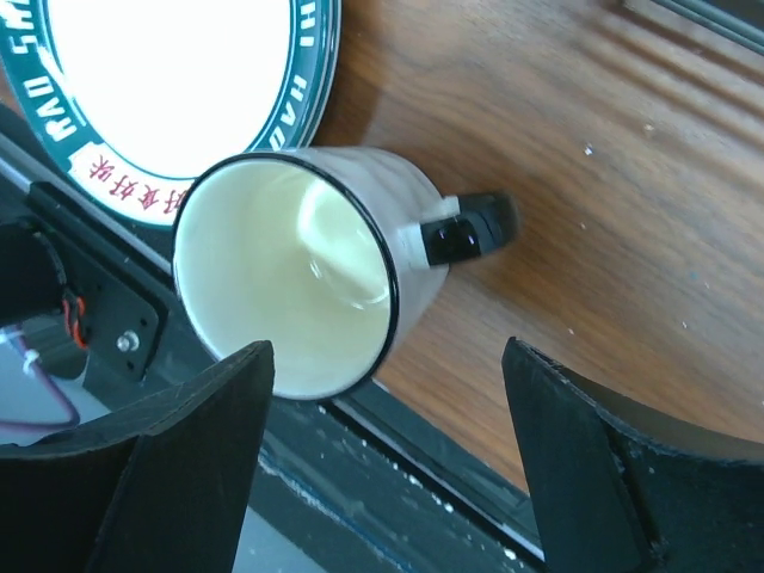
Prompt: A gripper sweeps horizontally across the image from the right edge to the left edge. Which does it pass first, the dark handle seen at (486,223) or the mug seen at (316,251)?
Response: The dark handle

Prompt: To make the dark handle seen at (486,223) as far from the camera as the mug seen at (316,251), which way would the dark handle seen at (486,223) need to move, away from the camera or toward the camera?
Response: Away from the camera

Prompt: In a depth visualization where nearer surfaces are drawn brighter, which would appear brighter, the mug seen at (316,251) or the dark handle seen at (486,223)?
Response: The dark handle

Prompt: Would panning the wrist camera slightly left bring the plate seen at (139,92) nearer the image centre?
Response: Yes

